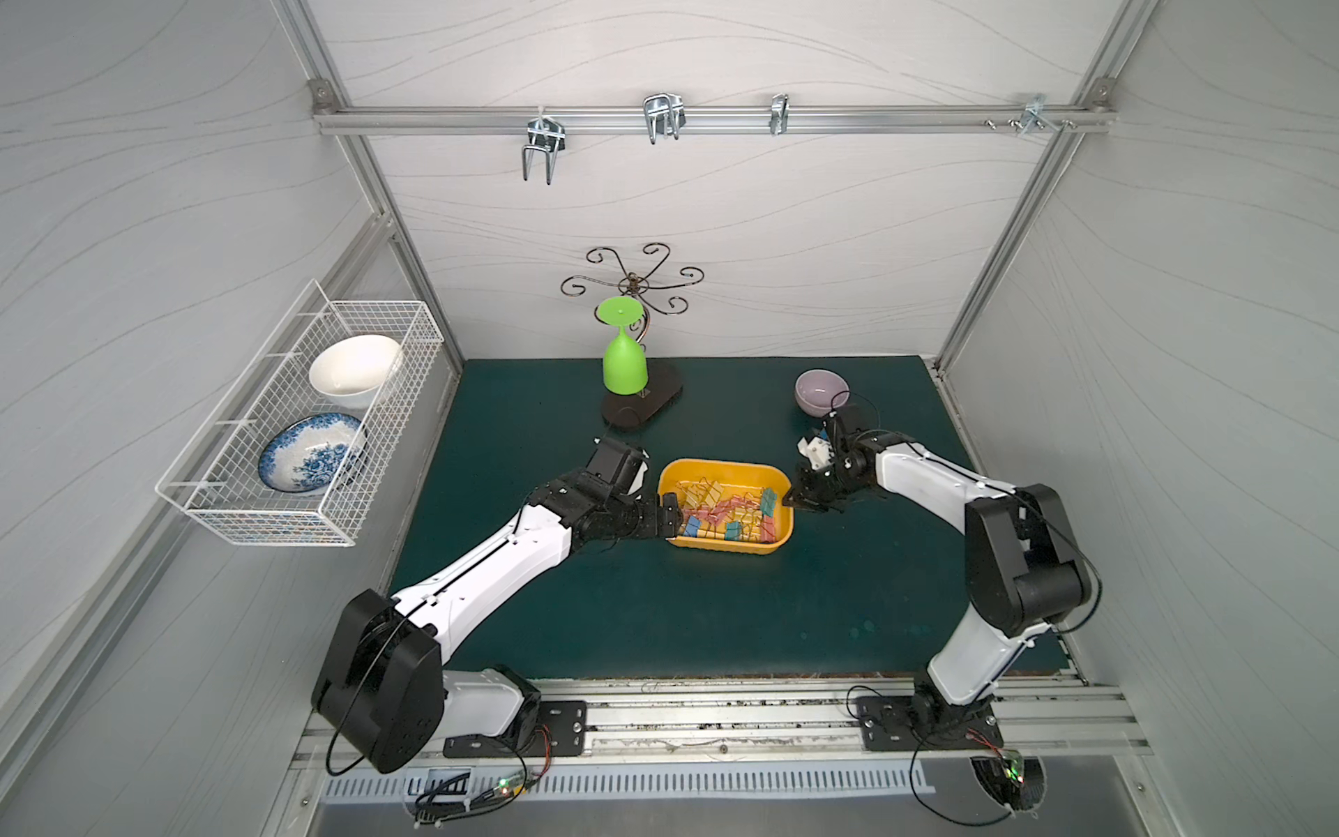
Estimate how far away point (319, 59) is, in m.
0.756
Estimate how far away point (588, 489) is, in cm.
65.0
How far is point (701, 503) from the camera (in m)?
0.970
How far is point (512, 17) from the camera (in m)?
0.743
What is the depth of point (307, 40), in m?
0.736
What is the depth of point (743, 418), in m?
1.174
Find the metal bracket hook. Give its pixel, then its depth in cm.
(1034, 115), 78.7 cm
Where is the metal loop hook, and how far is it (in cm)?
(665, 114), 78.3 cm
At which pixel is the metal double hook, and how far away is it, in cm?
(546, 136), 80.2 cm
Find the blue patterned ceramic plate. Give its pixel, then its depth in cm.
(320, 451), 66.6 cm
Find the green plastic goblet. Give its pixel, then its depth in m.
(625, 360), 0.914 m
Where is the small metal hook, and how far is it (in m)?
(778, 123), 0.800 m
